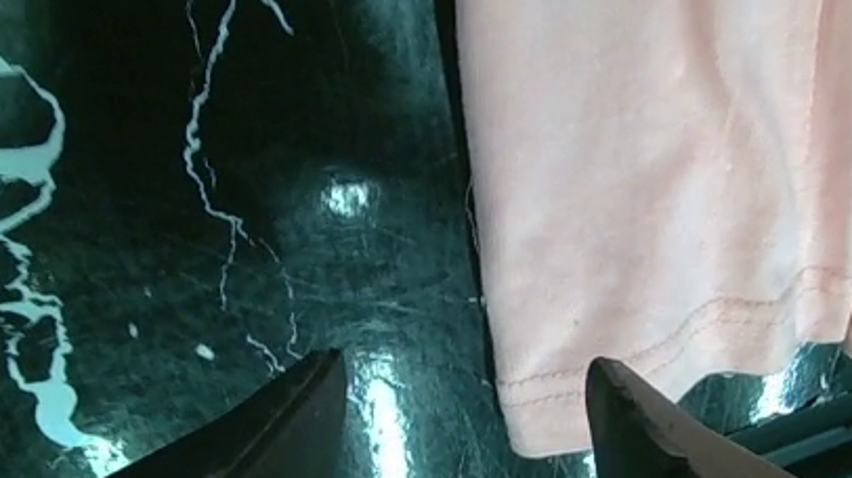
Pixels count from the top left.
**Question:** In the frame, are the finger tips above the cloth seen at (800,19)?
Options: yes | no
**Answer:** no

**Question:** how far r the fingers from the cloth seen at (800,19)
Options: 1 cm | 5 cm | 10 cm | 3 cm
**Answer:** 10 cm

